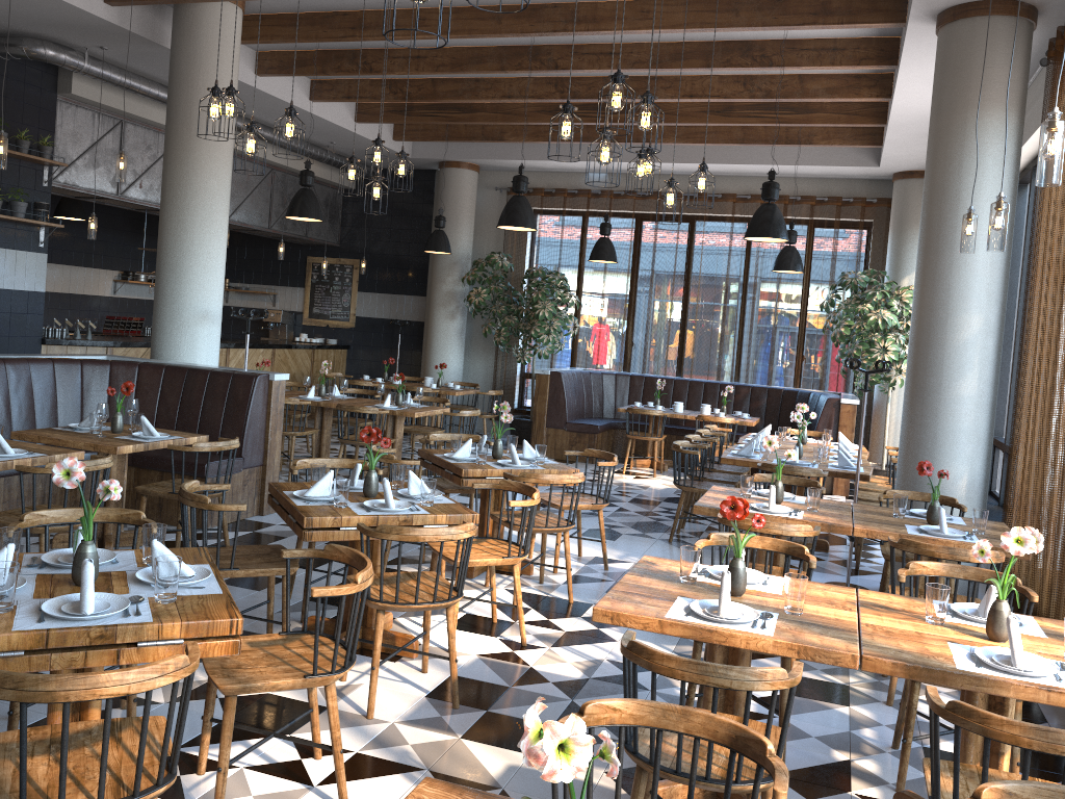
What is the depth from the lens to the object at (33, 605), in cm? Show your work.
Opposite edges: (16, 598), (152, 589)
True size parallel to the image plane ≈ 39.1 cm
Size in the image = √((152 − 16)² + (598 − 589)²) = 136 px
Focal length ≈ 920 px
Distance = focal length × true size ÷ size in the image = 920 × 39.1 ÷ 136 = 264.5 cm
